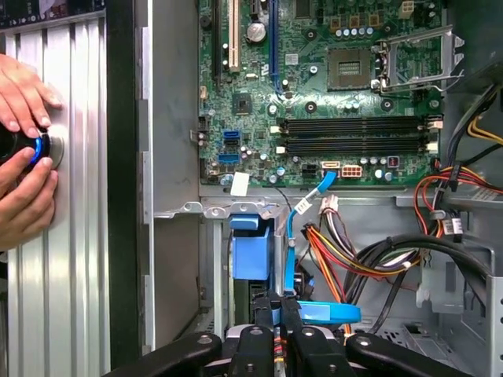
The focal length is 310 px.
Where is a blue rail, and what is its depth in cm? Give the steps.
Pixel: (328, 312)
Edges: (329, 302), (329, 325)
Size in pixels = 325 − 302 = 23 px
Physical size ≈ 1.1 cm
Distance from the camera = focal length × physical size ÷ size in pixels = 310 × 1.1 ÷ 23 = 14.8 cm
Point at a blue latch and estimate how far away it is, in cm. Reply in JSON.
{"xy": [252, 250], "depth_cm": 19.4}
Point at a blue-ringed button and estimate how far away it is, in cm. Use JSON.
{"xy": [38, 149], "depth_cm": 37.3}
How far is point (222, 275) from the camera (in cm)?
20.2
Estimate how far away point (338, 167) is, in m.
0.31
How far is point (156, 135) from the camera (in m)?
0.26
